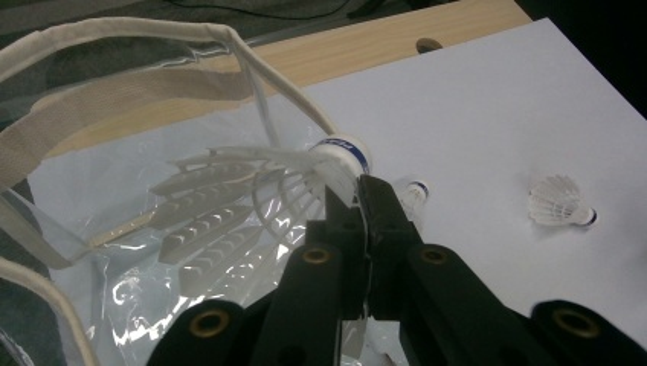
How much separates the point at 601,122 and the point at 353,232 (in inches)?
23.65

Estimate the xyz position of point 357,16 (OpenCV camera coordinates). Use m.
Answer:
(0.161, -0.755, 1.490)

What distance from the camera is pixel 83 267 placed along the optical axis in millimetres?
308

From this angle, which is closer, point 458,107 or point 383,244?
point 383,244

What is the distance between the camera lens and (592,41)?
604mm

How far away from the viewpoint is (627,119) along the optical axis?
513mm

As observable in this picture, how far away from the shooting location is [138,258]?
31.6 centimetres

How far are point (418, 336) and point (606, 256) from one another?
1.563 feet

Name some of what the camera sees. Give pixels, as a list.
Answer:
- shuttlecock [252,183]

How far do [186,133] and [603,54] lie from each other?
721 millimetres

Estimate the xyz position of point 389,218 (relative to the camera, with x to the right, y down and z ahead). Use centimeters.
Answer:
(1.7, 0.9, 8.6)

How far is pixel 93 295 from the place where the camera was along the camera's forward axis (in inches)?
11.88

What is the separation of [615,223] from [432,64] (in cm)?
32.2

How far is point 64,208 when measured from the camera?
1.047 ft

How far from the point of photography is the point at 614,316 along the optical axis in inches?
14.70

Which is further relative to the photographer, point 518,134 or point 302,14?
point 302,14

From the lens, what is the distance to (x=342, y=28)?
0.515 metres

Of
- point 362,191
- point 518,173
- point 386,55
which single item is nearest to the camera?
point 362,191
